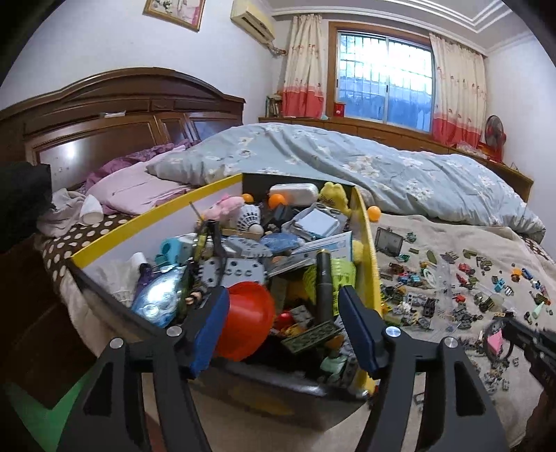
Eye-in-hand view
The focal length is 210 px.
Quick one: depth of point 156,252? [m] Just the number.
0.31
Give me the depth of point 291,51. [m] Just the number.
1.97
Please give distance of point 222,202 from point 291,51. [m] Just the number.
2.73
